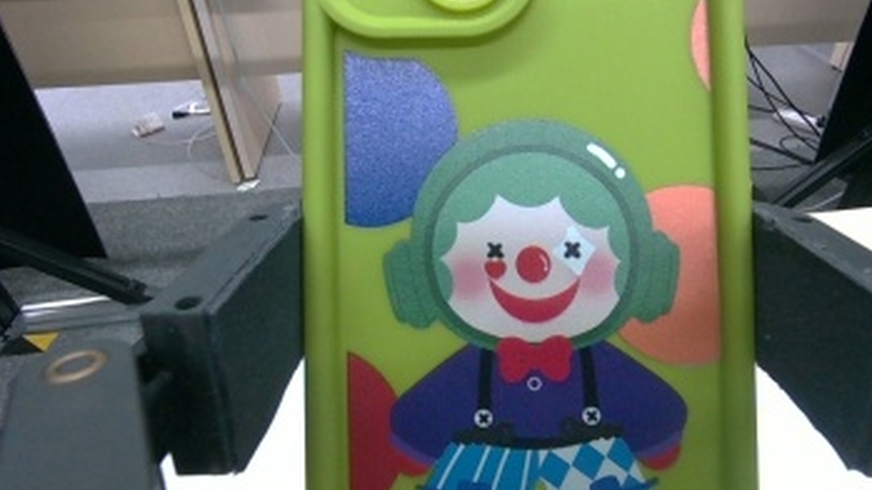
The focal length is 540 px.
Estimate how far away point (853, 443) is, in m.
0.064
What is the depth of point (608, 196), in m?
0.081
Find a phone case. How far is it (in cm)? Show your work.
Position in the image: (530, 298)
Edges: (303, 192), (748, 192)
Size in pixels = 748 - 303 = 445 px
Physical size: about 6.6 cm
Depth = focal length * physical size / size in pixels = 540 * 6.6 / 445 = 8.0 cm
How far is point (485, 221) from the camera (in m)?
0.081
